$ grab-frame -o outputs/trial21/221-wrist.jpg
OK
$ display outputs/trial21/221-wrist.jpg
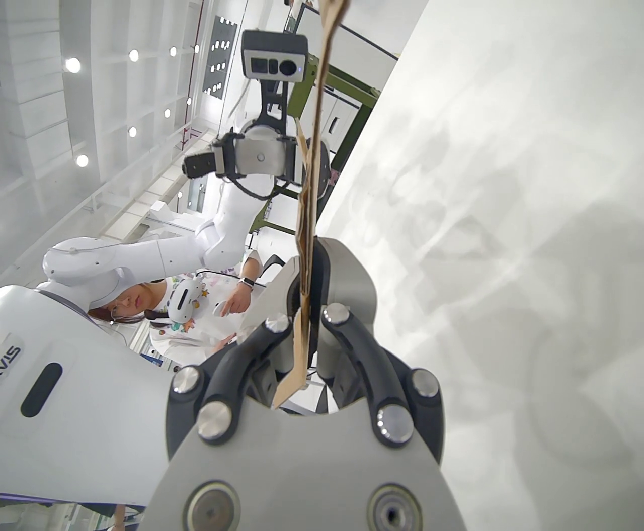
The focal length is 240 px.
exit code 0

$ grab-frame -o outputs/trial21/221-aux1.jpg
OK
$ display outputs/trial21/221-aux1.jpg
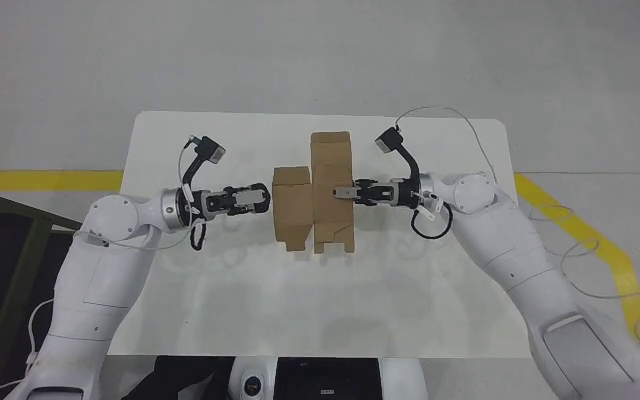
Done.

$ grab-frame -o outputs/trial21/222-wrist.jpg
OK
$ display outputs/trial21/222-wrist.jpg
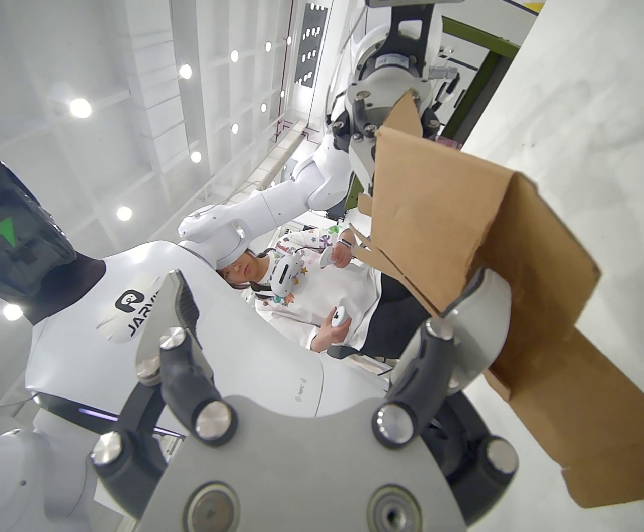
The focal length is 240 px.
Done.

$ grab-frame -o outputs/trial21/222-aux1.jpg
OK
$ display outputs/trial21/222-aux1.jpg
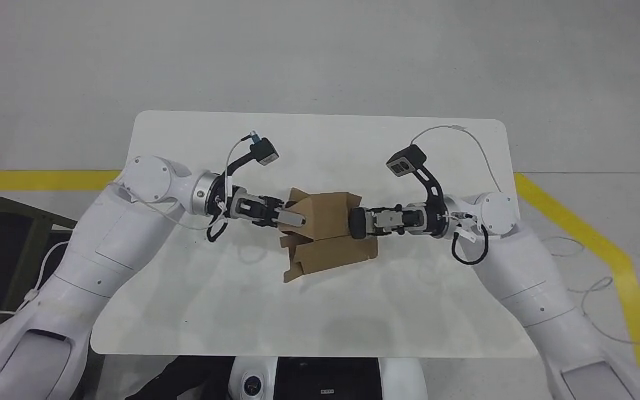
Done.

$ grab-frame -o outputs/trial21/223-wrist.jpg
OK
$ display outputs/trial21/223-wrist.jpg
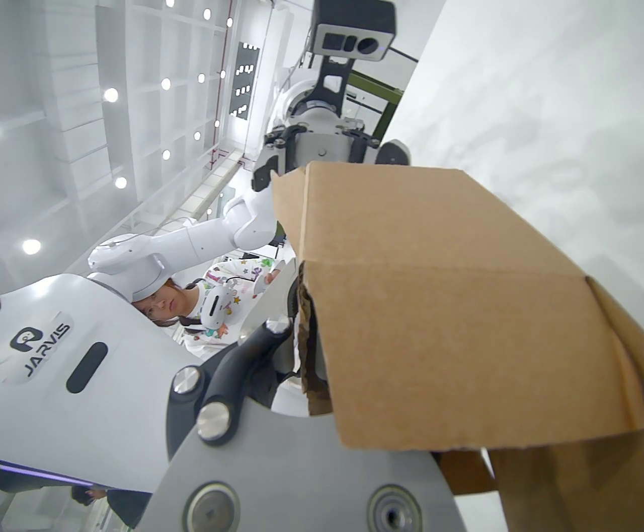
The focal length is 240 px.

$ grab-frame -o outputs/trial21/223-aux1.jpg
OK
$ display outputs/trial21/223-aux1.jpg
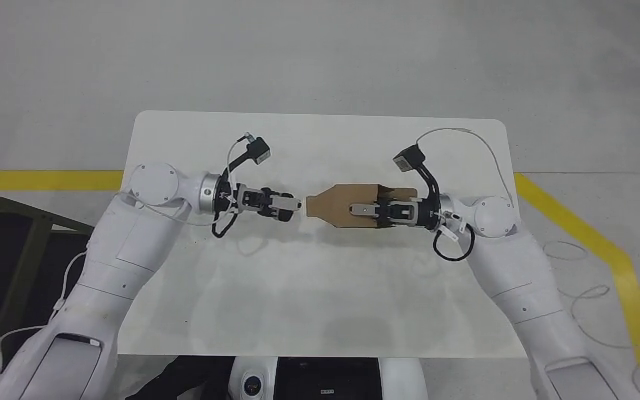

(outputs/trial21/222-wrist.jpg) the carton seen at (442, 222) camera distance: 0.11m
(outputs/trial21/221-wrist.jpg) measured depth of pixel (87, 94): 3.54m
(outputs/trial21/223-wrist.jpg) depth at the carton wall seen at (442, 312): 0.05m
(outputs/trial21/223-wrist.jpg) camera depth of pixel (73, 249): 3.86m
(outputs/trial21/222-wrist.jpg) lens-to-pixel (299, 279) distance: 0.95m
